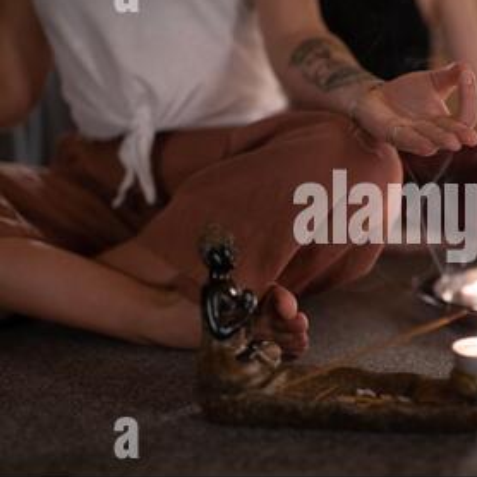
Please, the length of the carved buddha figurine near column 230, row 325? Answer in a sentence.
Measured end to end, the carved buddha figurine near column 230, row 325 is approximately 0.105 meters.
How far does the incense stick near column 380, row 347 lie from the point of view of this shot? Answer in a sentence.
The distance between the lens and the incense stick near column 380, row 347 is 1.018 meters.
